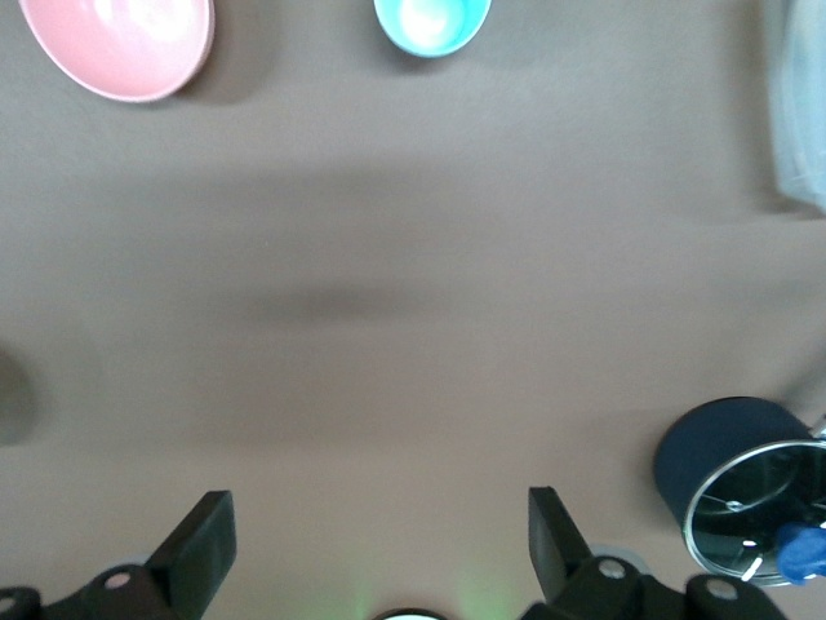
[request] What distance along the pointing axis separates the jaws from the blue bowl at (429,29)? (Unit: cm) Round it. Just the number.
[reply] 27
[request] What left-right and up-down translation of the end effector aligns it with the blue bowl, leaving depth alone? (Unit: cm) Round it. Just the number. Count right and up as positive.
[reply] +2, +26
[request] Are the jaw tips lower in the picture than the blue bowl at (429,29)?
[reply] yes
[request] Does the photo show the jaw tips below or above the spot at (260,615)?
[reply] above
